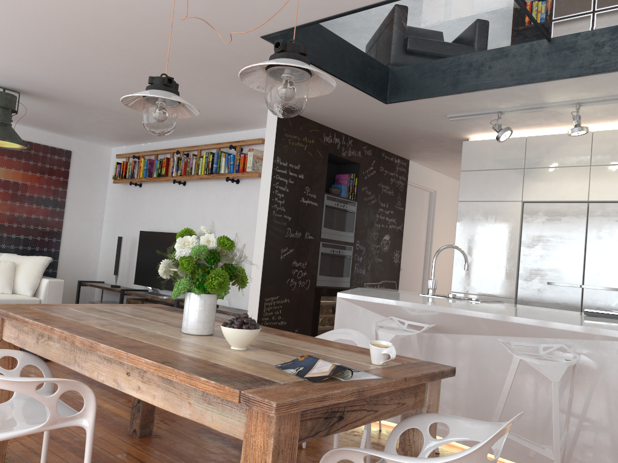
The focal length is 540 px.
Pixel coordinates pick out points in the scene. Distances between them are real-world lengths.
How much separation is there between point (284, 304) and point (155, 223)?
276 cm

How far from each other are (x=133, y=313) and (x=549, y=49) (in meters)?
3.27

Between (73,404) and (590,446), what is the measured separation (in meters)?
3.08

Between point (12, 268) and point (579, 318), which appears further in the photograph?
point (12, 268)

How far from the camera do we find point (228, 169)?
6029mm

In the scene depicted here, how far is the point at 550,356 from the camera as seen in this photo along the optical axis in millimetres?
2778

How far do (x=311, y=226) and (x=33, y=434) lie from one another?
3.21 metres

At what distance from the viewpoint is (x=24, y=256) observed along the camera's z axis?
627 centimetres

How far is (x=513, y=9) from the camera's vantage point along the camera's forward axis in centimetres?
344

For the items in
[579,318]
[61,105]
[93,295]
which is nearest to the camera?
[579,318]

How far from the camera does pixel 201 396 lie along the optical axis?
59.3 inches

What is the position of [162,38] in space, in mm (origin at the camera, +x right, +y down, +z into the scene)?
(-1011, -1331, 3682)

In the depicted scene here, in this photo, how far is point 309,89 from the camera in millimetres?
2161

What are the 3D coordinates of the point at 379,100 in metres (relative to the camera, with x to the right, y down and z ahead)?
(0.60, -1.12, 4.56)

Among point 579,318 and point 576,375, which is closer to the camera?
point 576,375

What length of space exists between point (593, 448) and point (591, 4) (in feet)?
8.47

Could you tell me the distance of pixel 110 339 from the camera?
6.17 ft

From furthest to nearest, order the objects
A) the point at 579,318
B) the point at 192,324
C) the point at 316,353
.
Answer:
1. the point at 579,318
2. the point at 192,324
3. the point at 316,353

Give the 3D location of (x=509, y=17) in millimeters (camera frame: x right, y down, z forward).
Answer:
(1329, -1417, 3545)

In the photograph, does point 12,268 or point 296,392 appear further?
point 12,268

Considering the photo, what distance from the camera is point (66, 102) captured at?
223 inches

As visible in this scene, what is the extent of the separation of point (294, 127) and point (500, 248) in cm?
230

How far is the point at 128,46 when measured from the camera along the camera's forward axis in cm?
388
